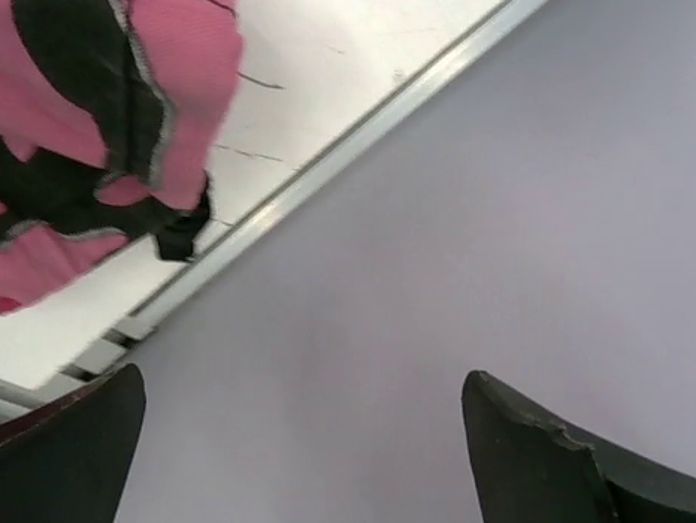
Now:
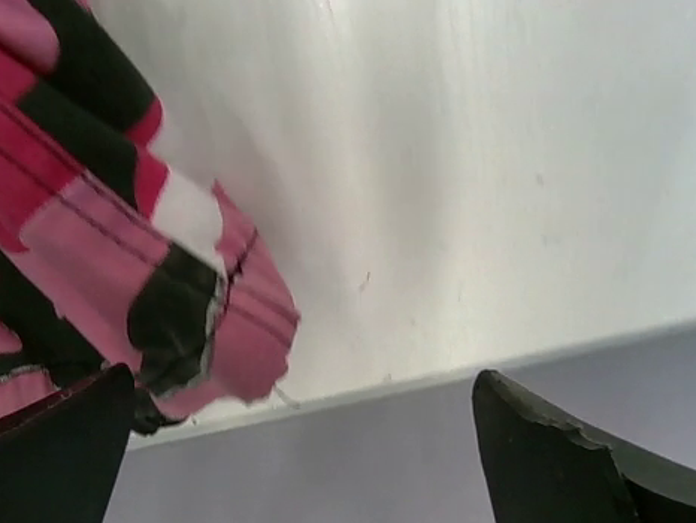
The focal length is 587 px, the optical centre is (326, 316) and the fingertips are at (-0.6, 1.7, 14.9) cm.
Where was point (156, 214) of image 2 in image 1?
out of view
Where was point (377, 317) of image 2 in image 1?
out of view
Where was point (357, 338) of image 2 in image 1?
[340, 37]
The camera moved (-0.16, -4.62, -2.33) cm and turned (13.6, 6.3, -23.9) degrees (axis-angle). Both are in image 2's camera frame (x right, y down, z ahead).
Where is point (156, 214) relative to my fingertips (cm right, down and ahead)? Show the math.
In image 1: out of view, so can't triangulate
Estimated depth ≈ 14.4 cm
Right of the camera = (x - centre x) * depth / focal length = (156 - 326) * 14.4 / 587 = -4.2 cm
Down from the camera = (y - centre y) * depth / focal length = (214 - 316) * 14.4 / 587 = -2.5 cm
From the fingertips = (right, down, depth) - fingertips = (-4.2, -2.5, 14.4) - (-0.6, 1.7, 14.9) = (-3.6, -4.2, -0.5) cm
Is that point where the fingertips would close? no
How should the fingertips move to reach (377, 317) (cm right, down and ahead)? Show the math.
In image 1: out of view, so can't triangulate
Estimated depth ≈ 21.6 cm
Right of the camera = (x - centre x) * depth / focal length = (377 - 326) * 21.6 / 587 = 1.9 cm
Down from the camera = (y - centre y) * depth / focal length = (317 - 316) * 21.6 / 587 = 0.0 cm
From the fingertips = (right, down, depth) - fingertips = (1.9, 0.0, 21.6) - (-0.6, 1.7, 14.9) = (2.5, -1.7, 6.7) cm
Is that point where the fingertips would close? no
